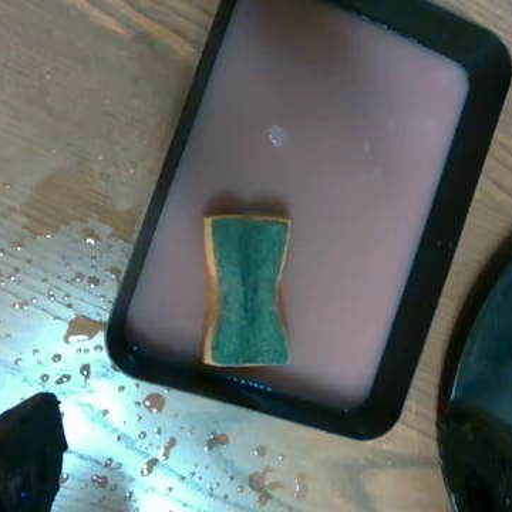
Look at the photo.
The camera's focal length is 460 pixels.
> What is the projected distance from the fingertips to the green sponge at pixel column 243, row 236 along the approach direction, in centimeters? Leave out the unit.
18.5
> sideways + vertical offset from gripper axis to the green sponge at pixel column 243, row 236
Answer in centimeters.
left: 0.5 and down: 4.0
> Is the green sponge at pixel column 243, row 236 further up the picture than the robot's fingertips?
yes
